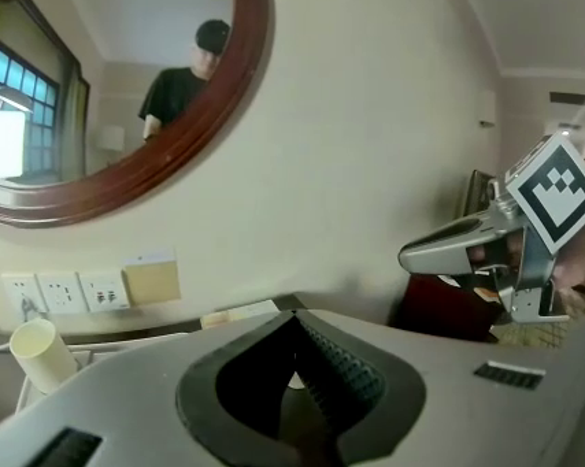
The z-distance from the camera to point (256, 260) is 0.491 m.
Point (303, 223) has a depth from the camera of 0.529 m.
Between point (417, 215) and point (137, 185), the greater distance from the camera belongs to point (417, 215).
